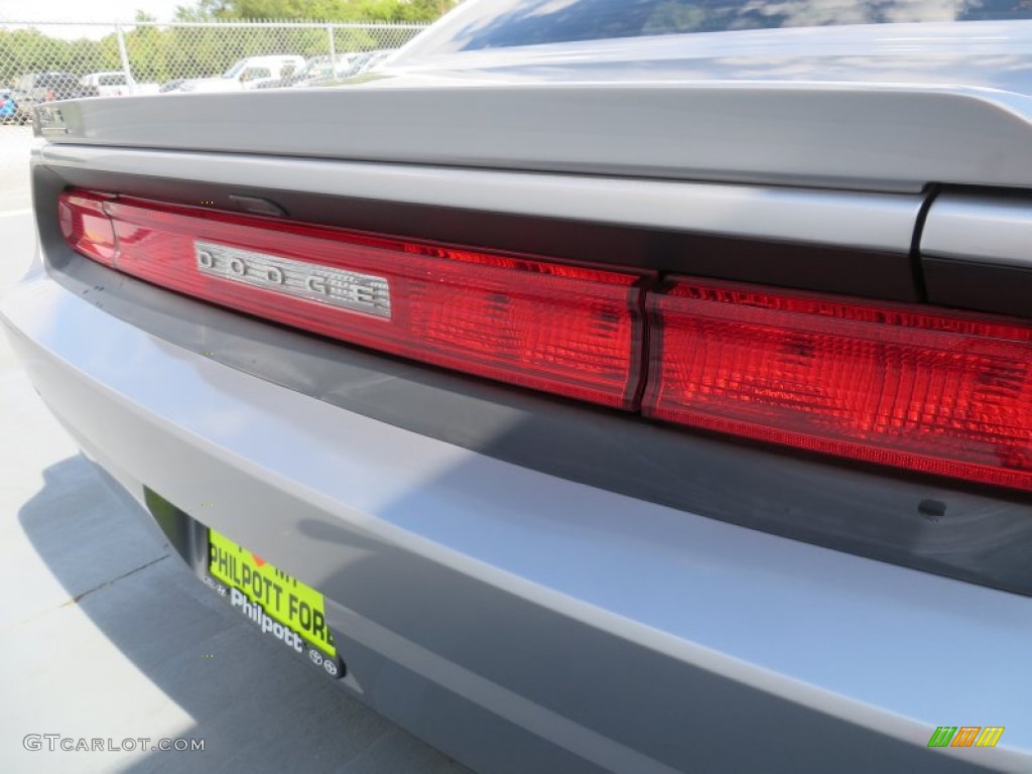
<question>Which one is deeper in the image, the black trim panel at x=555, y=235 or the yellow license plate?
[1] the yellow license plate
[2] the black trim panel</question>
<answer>1</answer>
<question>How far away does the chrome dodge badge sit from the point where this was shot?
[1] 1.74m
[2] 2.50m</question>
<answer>1</answer>
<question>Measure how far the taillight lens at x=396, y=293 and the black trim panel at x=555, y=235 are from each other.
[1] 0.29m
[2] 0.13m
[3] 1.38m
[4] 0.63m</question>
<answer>1</answer>
